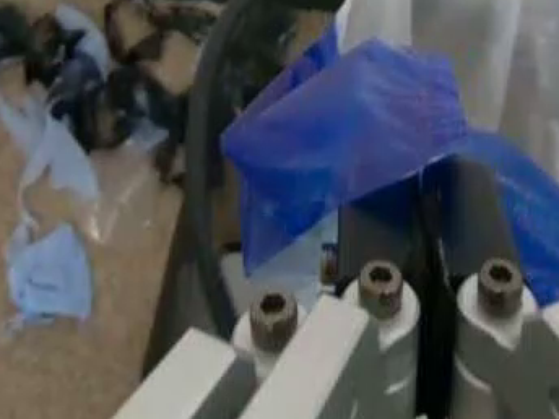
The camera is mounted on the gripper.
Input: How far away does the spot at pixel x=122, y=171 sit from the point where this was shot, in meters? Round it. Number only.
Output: 0.47
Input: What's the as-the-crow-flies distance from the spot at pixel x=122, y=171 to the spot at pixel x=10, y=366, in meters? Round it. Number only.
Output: 0.14
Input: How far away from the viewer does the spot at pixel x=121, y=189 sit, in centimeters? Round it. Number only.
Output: 47
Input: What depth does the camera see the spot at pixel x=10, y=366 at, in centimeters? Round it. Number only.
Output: 40
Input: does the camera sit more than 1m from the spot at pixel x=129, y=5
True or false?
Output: False
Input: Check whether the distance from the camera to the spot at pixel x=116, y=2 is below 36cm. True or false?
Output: False
